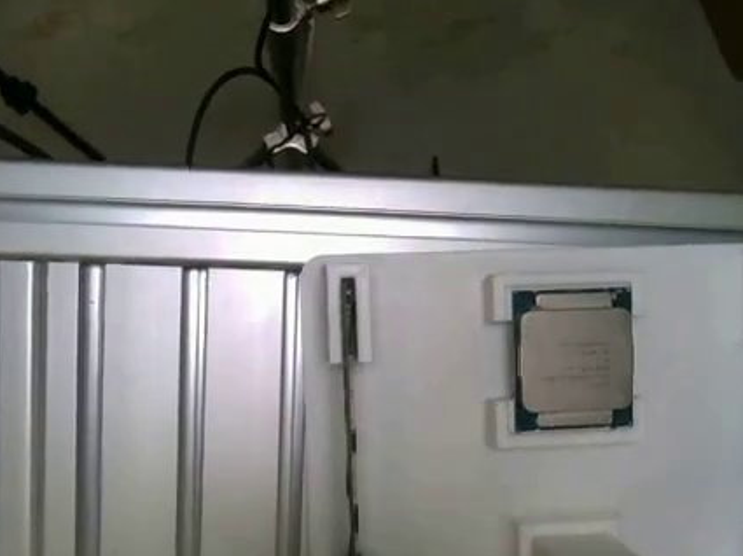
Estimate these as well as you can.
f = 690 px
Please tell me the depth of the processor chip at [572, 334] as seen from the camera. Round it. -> 25 centimeters
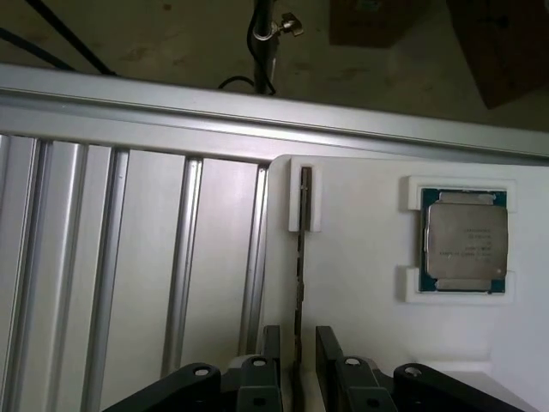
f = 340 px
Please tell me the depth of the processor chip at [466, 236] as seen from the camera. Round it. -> 17 centimeters
